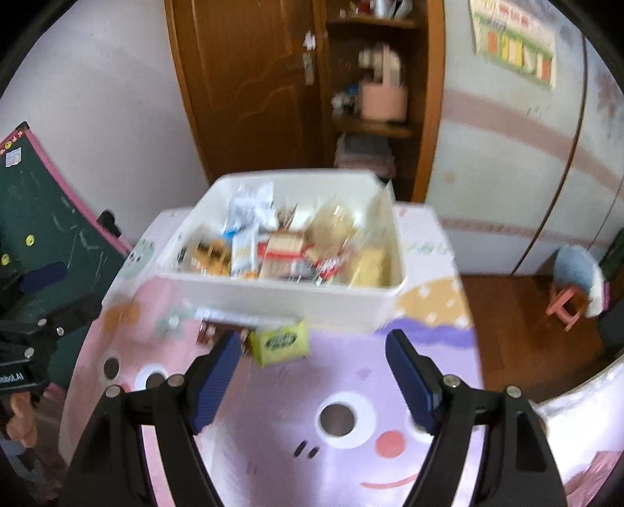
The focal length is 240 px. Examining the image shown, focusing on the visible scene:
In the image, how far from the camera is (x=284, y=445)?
0.206 meters

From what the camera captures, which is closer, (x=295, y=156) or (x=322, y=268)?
(x=322, y=268)

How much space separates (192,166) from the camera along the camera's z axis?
4.396 feet

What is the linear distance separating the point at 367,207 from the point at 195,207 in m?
0.305

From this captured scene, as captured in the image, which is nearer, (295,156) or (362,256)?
(362,256)

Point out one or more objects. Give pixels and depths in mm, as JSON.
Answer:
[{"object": "yellow-green packet", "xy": [281, 343], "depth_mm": 271}]

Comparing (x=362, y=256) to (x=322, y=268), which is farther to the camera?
(x=322, y=268)

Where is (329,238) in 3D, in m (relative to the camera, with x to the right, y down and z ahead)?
(0.022, -0.039, 0.312)

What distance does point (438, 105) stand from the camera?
53.6 cm

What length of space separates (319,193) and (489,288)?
120.8 centimetres

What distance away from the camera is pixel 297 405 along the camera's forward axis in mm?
236

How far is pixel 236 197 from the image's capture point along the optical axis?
1.275 ft

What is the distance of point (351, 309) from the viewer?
0.260 meters

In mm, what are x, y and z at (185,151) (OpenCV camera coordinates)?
(-813, -748, 1236)

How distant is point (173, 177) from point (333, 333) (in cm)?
137.9

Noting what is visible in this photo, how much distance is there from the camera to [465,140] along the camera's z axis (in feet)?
2.026

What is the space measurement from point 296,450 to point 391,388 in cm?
12.7

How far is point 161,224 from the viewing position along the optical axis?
50.0 centimetres
